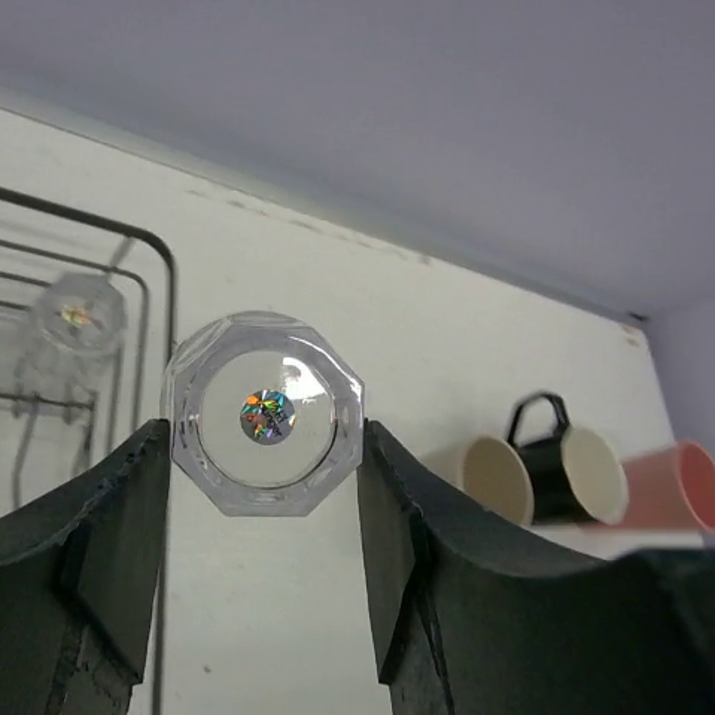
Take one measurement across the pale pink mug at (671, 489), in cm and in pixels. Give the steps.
Real size ≈ 8.0 cm
Opposite edges: (670, 529), (674, 444)
Size in the image = √((674 − 670)² + (529 − 444)²) = 85 px
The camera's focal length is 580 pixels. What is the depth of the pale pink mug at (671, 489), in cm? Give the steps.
Distance = focal length × real size ÷ size in the image = 580 × 8.0 ÷ 85 = 54.6 cm
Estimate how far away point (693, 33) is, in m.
0.424
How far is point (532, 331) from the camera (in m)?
0.707
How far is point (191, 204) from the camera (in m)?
0.497
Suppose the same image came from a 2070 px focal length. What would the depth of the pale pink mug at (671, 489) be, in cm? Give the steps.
Distance = focal length × real size ÷ size in the image = 2070 × 8.0 ÷ 85 = 194.8 cm
